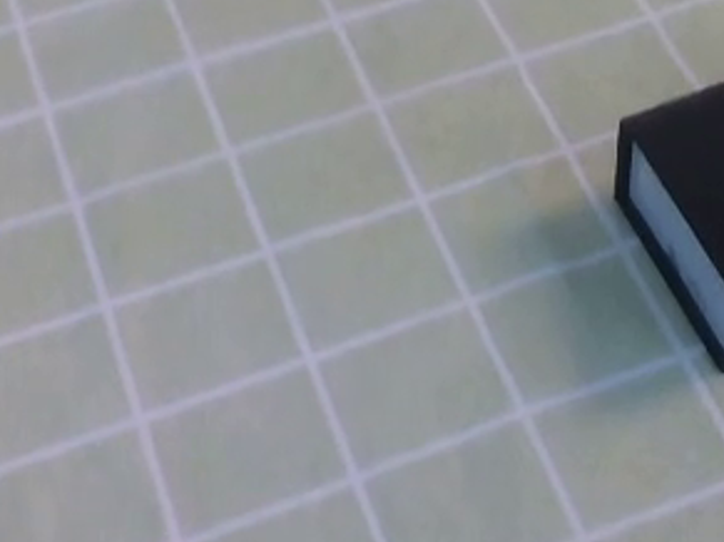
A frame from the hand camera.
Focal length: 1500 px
The surface at 200,229 and the surface at 436,314 sit about 8 cm from each other.
Of the two, the surface at 486,359 and the surface at 192,80, the one nearest the camera is the surface at 486,359.
The z-distance from the camera to the surface at 274,334 is 43 cm.
The surface at 528,55 lies at a distance from the surface at 493,16 of about 2 cm.
The Euclidean distance from the surface at 274,334 to the surface at 486,359 measures 6 cm.
